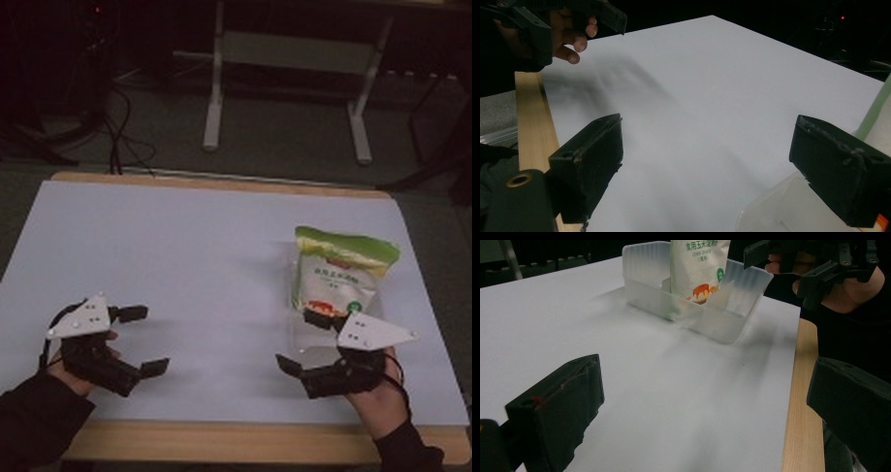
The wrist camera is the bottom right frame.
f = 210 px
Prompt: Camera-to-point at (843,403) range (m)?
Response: 0.070 m

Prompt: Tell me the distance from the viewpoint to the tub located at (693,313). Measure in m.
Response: 0.314 m

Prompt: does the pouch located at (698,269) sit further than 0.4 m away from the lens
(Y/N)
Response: N

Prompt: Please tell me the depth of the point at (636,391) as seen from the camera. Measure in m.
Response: 0.228 m

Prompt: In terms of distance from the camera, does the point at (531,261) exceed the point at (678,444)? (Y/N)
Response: Y

